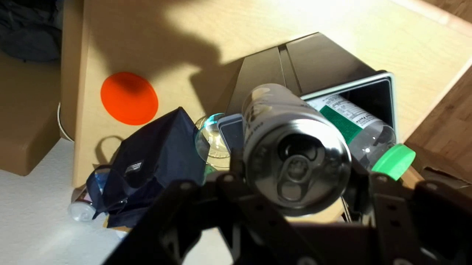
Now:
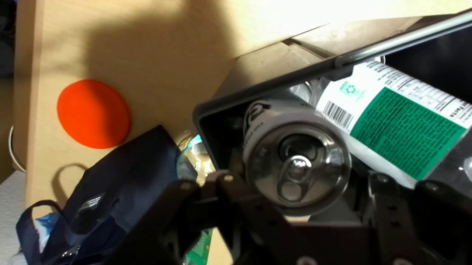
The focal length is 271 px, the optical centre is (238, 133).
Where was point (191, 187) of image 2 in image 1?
on the gripper
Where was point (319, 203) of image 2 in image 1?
moved
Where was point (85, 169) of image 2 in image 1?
[122, 140]
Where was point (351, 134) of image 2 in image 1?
hidden
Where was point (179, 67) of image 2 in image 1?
[197, 63]
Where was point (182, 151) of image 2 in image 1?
[199, 129]
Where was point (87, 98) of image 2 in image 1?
[125, 86]
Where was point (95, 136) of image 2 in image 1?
[130, 115]
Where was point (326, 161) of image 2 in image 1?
moved
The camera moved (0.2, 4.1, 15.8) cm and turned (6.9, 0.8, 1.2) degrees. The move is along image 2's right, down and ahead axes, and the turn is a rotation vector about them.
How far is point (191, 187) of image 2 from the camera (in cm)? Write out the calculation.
Match in image 1: it moves with the camera, so can't triangulate
Estimated depth: about 11.4 cm
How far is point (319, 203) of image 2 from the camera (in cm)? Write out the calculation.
Match in image 1: it moved, so can't triangulate
Estimated depth: about 14.6 cm
